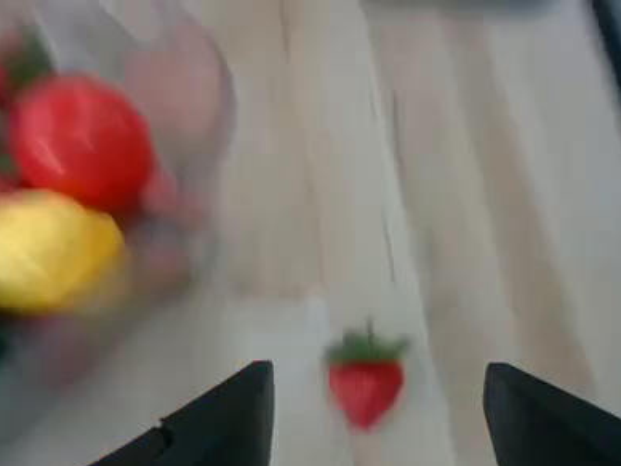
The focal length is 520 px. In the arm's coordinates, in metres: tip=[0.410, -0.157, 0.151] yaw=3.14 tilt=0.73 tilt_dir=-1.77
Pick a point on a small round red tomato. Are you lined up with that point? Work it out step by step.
Small round red tomato: at (82, 143)
Spot straight below the gripper: (307, 440)
Offset right in the picture: about -0.099 m
Offset up in the picture: about 0.110 m
Picture right, in the arm's axes = (cos(yaw), sin(yaw)) = (cos(3.14), sin(3.14)) = (-1.000, 0.002)
Picture up, in the arm's axes = (-sin(yaw), cos(yaw)) = (-0.002, -1.000)
Move = offset right * picture right + offset up * picture up = -0.099 * (-1.000, 0.002) + 0.110 * (-0.002, -1.000) = (0.099, -0.110) m
New position = tip + move = (0.410, -0.157) + (0.099, -0.110) = (0.509, -0.267) m
Distance to move = sqrt(0.099^2 + (-0.110)^2) = 0.148 m
Lined up (within 0.02 m)? 0.148 >= 0.02, so no
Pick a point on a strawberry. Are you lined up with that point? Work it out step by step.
Strawberry: at (364, 357)
Spot straight below the gripper: (307, 440)
Offset right in the picture: about 0.023 m
Offset up in the picture: about 0.035 m
Picture right, in the arm's axes = (cos(yaw), sin(yaw)) = (cos(3.14), sin(3.14)) = (-1.000, 0.002)
Picture up, in the arm's axes = (-sin(yaw), cos(yaw)) = (-0.002, -1.000)
Move = offset right * picture right + offset up * picture up = 0.023 * (-1.000, 0.002) + 0.035 * (-0.002, -1.000) = (-0.023, -0.035) m
New position = tip + move = (0.410, -0.157) + (-0.023, -0.035) = (0.387, -0.192) m
Distance to move = sqrt((-0.023)^2 + (-0.035)^2) = 0.042 m
Lined up (within 0.02 m)? 0.042 >= 0.02, so no
